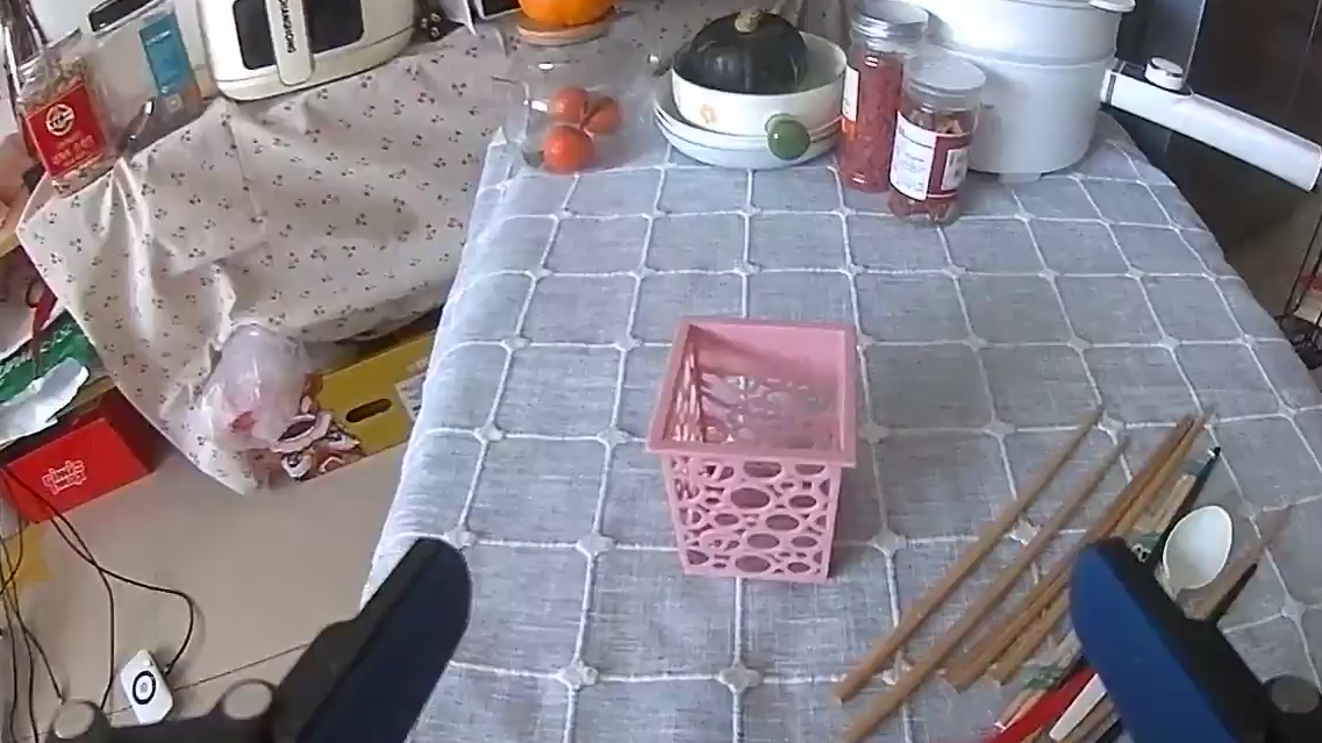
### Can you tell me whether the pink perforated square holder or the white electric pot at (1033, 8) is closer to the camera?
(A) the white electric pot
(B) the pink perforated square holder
B

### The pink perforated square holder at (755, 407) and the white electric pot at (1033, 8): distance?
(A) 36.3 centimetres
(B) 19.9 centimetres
A

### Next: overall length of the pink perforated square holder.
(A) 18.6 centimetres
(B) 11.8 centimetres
B

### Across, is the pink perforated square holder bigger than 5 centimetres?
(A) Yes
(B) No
A

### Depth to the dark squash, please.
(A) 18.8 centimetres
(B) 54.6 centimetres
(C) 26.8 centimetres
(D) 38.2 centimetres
B

